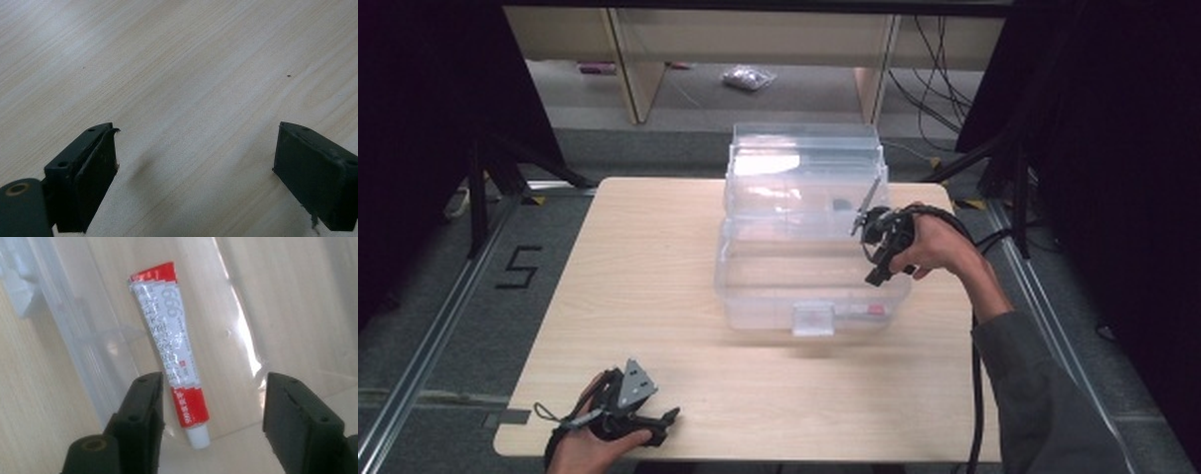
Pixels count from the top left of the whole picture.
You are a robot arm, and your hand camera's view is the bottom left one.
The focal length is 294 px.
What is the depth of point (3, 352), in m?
0.207
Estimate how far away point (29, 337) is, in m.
0.206
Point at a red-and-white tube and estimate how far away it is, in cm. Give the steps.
Position in the image: (172, 349)
Edges: (149, 268), (192, 444)
Span in pixels = √((192 − 149)² + (444 − 268)²) = 181 px
Actual span ≈ 12.3 cm
Distance = focal length × actual span ÷ span in pixels = 294 × 12.3 ÷ 181 = 20.0 cm
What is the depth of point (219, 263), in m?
0.203
